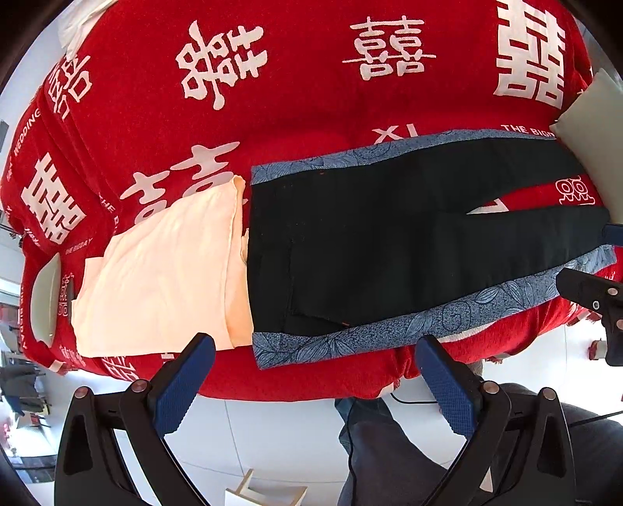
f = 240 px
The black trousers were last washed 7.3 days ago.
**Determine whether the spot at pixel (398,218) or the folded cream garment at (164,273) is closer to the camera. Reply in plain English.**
The spot at pixel (398,218), by the look of it.

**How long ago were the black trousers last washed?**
The black trousers were last washed 7.3 days ago.

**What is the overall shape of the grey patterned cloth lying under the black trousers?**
Roughly rectangular

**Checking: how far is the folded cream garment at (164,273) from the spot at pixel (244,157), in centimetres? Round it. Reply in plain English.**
Around 31 cm.

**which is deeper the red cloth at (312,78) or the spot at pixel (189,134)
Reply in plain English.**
The spot at pixel (189,134).

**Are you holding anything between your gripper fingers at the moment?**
No, your grippers are open and not holding anything.

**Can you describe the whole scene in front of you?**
A red cover printed with pale Chinese characters is spread over a large piece of furniture, with a peach-coloured folded cloth and a pair of black trousers on a grey patterned cloth laid on top. Dark gripper arms with blue pads reach in from the lower part and right side of the view. A person's legs and a pale tiled floor can be seen near the bottom.

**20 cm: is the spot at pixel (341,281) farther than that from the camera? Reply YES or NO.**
YES

